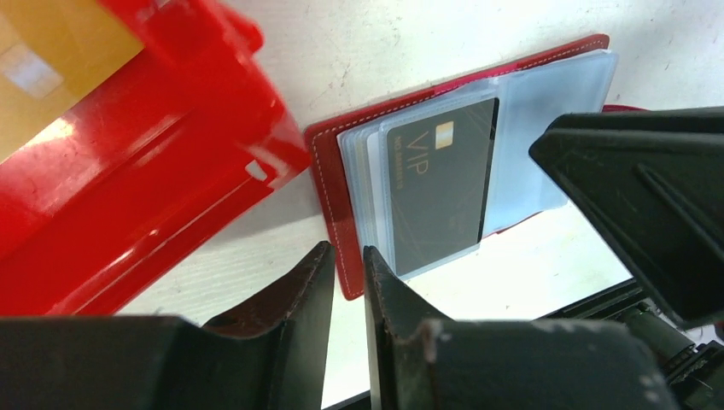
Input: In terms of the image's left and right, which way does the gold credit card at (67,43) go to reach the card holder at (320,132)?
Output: Right.
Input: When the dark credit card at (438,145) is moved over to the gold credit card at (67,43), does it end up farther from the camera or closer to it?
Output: Closer.
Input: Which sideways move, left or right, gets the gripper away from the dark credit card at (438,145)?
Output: Left.
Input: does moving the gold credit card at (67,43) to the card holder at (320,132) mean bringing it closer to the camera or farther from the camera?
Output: Farther.
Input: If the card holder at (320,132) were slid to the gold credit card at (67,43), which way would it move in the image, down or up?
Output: Up.
